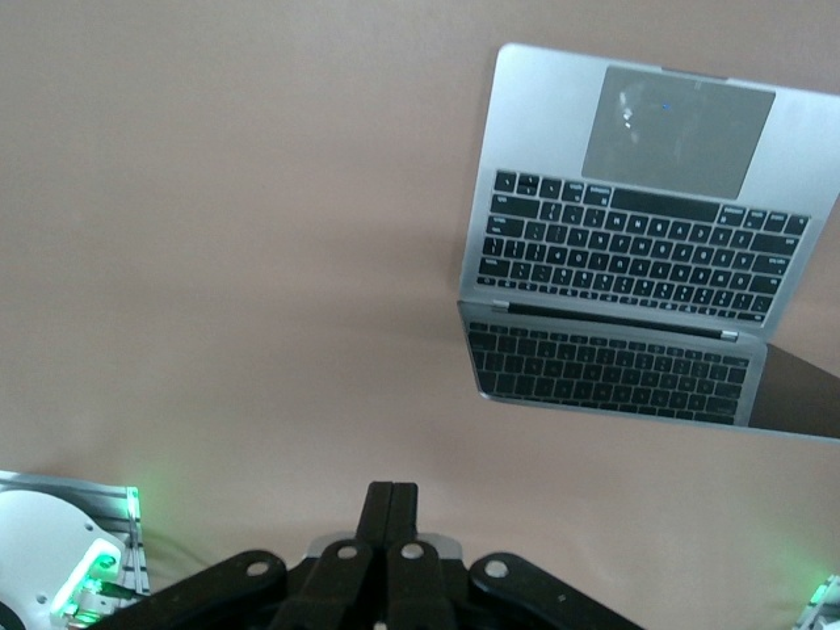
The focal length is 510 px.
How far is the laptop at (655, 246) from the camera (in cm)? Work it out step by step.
Physical span ≈ 29.9 cm
Edges: (471, 216), (802, 270)
Span in pixels = √((802 − 471)² + (270 − 216)²) = 335 px
Distance = focal length × physical span / span in pixels = 510 × 29.9 / 335 = 45.5 cm
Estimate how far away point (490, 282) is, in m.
0.46
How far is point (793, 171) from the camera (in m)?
0.41
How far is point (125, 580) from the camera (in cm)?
62.1
